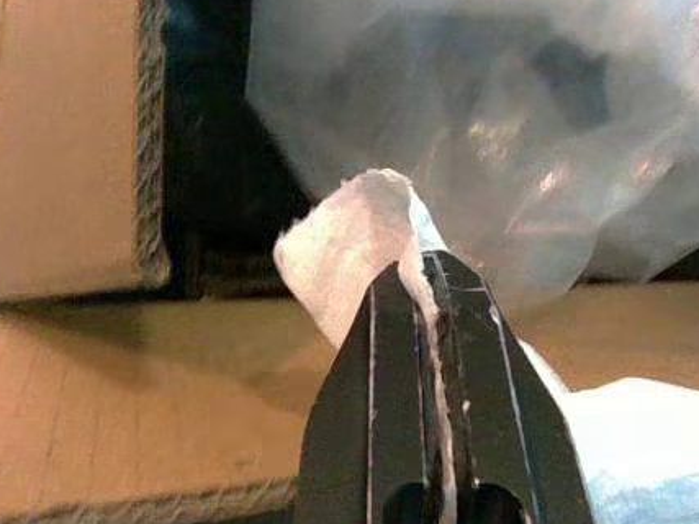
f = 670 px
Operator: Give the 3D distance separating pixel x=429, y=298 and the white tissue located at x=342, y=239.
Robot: 41 mm.
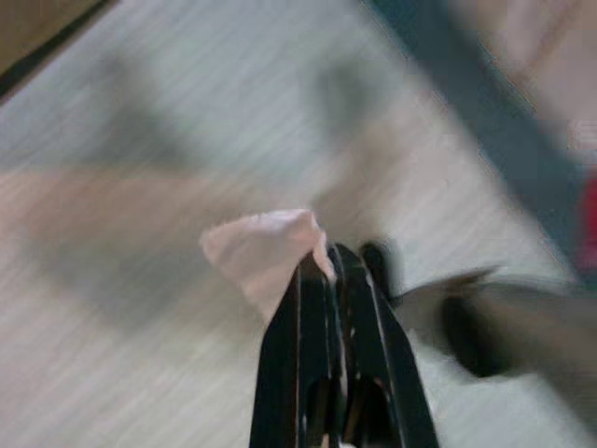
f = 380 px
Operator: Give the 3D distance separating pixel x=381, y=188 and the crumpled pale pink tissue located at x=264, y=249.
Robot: 531 mm.
